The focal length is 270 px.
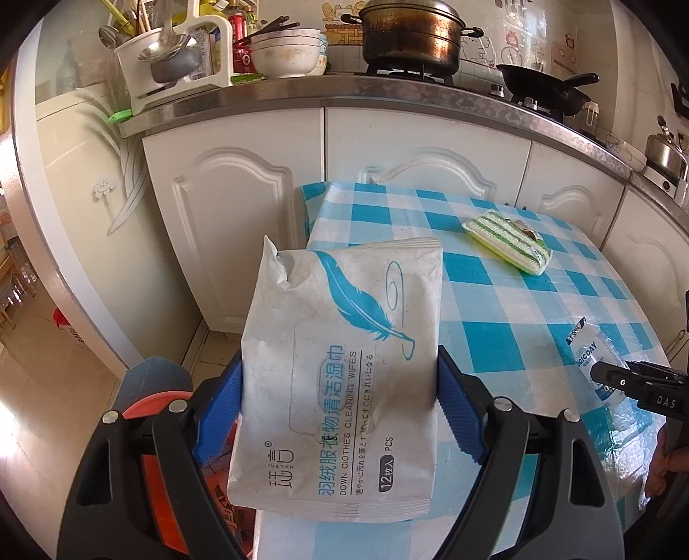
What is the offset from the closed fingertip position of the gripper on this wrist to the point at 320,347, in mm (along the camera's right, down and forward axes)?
(-8, -8, -27)

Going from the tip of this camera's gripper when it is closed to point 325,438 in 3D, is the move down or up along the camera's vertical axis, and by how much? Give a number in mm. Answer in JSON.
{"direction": "down", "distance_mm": 28}

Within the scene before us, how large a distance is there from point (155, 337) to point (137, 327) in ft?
0.288

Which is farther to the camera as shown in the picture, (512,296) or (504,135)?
(504,135)

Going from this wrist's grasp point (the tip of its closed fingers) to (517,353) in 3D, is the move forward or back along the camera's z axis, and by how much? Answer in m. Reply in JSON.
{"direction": "forward", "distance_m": 0.067}

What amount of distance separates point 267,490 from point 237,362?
0.059 metres

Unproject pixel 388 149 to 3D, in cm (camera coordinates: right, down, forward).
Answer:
(8.5, -23.5, 42.5)

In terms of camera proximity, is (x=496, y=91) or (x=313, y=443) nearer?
(x=313, y=443)

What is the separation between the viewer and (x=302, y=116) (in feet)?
1.276

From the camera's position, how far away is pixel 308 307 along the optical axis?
0.350ft

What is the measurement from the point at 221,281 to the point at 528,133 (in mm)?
801

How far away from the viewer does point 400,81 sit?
12.57 inches

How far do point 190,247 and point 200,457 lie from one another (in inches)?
25.02

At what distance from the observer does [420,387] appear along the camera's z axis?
10.1 cm

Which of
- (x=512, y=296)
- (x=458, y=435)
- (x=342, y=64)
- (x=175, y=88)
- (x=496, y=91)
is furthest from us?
(x=342, y=64)

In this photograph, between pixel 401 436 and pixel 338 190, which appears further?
pixel 338 190

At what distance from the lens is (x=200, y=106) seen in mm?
347

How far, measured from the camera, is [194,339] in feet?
2.701

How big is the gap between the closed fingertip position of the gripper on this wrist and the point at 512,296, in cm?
23.4

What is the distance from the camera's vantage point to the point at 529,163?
40.2 cm

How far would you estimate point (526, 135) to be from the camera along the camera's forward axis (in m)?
0.365

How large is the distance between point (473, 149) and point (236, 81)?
1.472 feet

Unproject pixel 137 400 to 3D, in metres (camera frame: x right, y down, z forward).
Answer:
(-0.279, 0.163, 0.254)

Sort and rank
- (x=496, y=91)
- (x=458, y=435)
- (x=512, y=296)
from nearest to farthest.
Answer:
(x=458, y=435)
(x=512, y=296)
(x=496, y=91)

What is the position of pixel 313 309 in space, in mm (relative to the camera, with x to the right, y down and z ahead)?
(-11, 12, 107)

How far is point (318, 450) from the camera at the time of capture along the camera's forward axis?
0.090 m

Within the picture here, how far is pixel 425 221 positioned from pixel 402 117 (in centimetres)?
19.5
